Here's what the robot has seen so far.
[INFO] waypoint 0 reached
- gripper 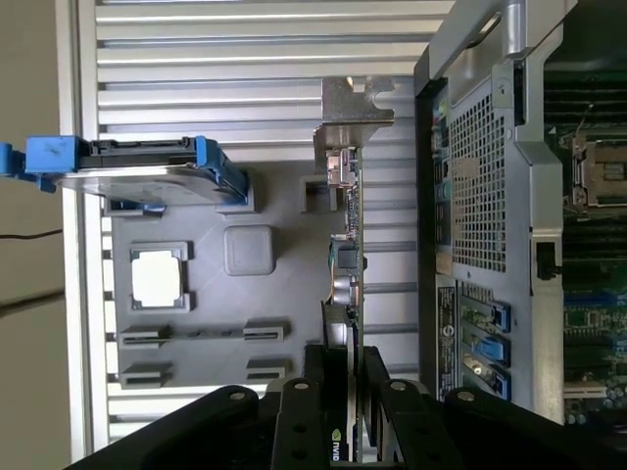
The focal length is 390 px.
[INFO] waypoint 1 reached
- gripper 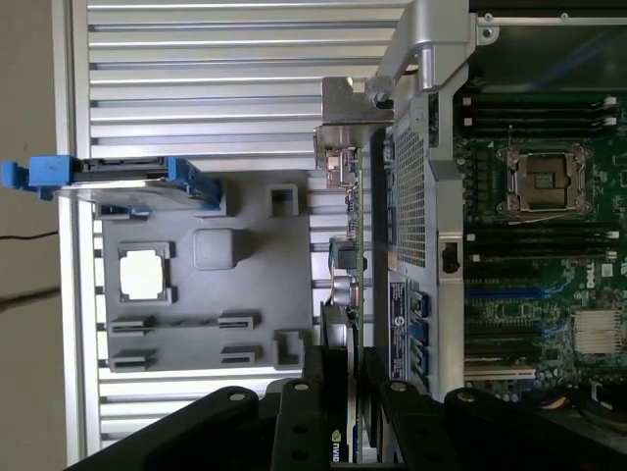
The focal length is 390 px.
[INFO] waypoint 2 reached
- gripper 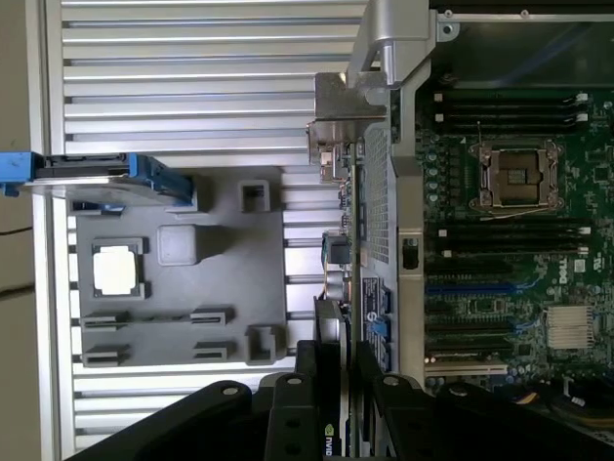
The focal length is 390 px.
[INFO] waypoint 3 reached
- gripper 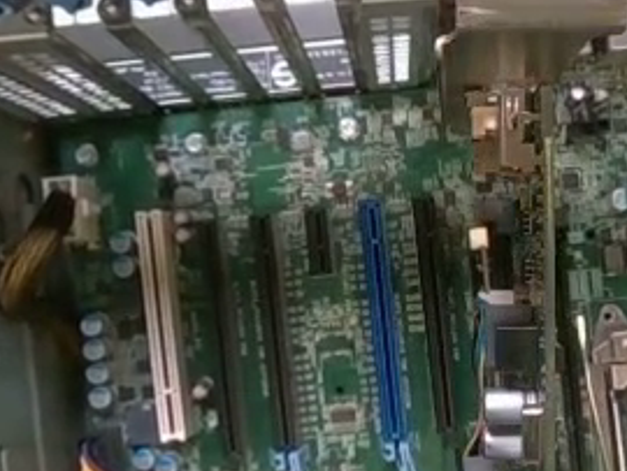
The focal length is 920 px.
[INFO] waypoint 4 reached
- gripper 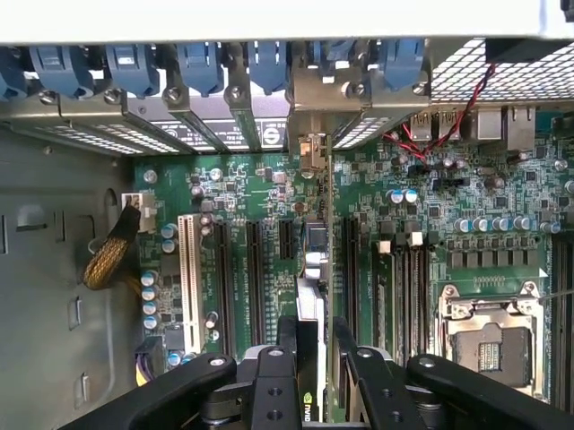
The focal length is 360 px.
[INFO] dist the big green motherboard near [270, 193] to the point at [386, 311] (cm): 10.8
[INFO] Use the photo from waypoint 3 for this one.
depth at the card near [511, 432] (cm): 15.0
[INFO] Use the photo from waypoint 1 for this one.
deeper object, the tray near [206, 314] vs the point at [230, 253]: tray near [206, 314]
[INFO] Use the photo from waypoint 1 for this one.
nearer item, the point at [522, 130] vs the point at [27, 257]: point at [522, 130]
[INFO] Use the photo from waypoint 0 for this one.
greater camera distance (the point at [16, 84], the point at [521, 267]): point at [16, 84]
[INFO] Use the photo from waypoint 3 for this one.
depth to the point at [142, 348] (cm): 35.6
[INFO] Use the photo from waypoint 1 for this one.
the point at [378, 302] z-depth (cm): 40.1
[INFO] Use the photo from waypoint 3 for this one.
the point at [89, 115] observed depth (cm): 35.4
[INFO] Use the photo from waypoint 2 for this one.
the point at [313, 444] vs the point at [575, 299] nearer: point at [313, 444]
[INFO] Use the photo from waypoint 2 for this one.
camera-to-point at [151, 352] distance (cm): 40.6
